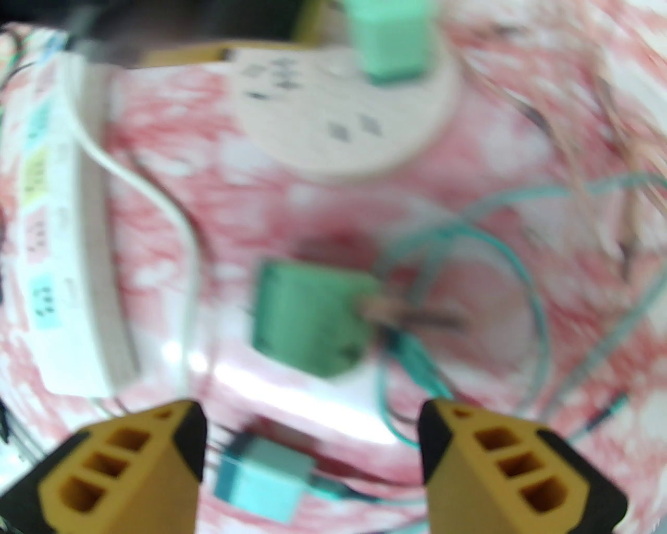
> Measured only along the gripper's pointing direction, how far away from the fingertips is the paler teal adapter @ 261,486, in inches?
0.5 inches
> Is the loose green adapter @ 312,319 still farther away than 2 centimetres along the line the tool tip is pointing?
yep
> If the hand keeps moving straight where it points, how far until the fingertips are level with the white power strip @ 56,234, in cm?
8.9 centimetres
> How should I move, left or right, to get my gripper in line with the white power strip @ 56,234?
left
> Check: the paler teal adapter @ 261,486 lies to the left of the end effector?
yep
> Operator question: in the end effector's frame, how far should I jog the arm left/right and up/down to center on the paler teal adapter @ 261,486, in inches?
1.1 inches left / 3.1 inches down
